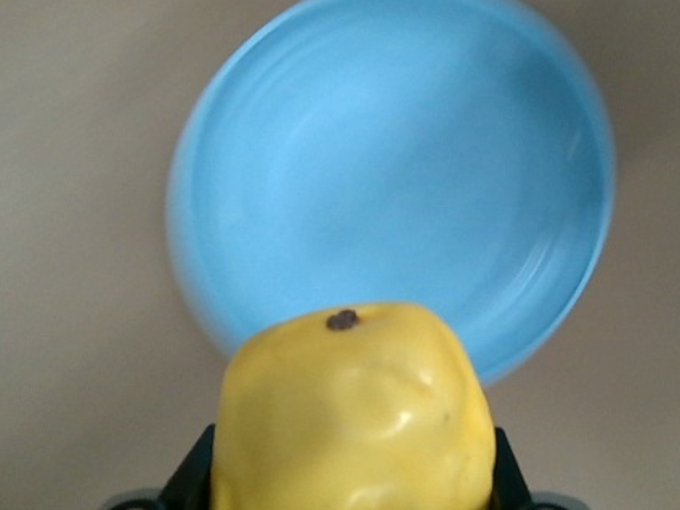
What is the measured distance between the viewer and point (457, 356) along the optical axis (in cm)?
14.4

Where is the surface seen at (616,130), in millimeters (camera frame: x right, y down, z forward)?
(137, -62, 294)

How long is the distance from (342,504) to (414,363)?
0.103 feet

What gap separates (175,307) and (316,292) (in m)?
0.068

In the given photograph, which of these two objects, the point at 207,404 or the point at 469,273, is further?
the point at 207,404

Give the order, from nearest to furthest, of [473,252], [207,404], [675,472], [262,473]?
[262,473] → [473,252] → [207,404] → [675,472]

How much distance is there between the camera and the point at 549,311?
0.311 m

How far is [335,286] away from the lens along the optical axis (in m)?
0.304

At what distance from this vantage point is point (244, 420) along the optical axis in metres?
0.134

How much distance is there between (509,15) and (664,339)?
20.0 cm

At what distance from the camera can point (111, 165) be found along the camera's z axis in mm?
286

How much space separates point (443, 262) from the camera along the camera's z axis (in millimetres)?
304

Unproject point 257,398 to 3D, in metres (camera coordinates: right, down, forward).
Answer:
(-0.017, 0.030, 0.135)

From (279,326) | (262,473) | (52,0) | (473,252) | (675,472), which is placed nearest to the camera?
(262,473)

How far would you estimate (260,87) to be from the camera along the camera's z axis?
0.900ft

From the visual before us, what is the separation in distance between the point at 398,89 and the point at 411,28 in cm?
2.7

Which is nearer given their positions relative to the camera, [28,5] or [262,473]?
[262,473]

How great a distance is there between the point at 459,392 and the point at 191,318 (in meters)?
0.200

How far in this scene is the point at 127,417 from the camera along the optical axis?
0.327 meters

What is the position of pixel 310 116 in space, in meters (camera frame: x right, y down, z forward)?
(-0.013, -0.063, 0.280)

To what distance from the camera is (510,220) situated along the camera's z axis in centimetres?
29.9

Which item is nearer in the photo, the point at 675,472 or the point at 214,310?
the point at 214,310

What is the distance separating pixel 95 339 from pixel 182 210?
3.13 inches
